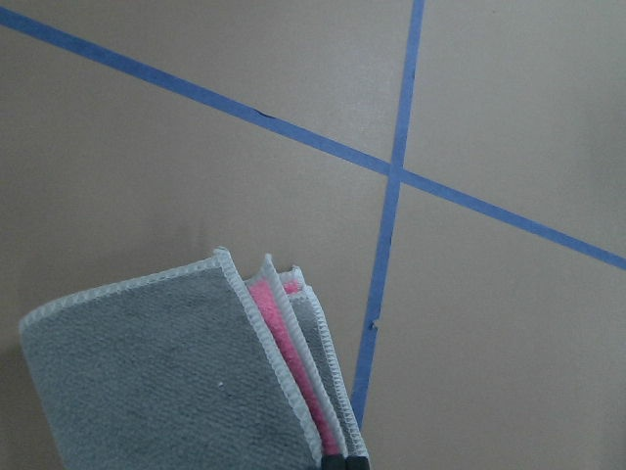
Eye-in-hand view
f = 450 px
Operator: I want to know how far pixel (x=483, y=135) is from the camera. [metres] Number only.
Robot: 0.355
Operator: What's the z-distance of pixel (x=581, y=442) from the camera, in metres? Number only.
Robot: 0.320
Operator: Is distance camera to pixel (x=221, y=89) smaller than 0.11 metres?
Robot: no
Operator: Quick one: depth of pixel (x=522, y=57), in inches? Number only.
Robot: 15.6
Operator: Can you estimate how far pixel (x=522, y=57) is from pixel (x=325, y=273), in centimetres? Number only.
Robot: 27.9
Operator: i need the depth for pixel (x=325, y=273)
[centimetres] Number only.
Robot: 27.3
